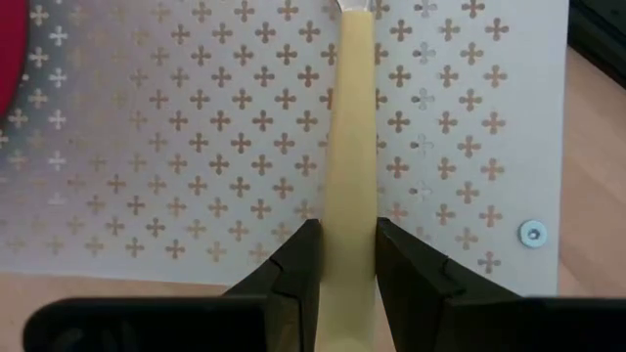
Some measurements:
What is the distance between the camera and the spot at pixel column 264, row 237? Estimated at 4.5 inches.
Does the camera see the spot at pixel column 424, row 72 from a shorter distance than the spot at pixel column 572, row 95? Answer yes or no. Yes
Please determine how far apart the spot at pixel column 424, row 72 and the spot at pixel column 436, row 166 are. They're about 1.3 inches apart.
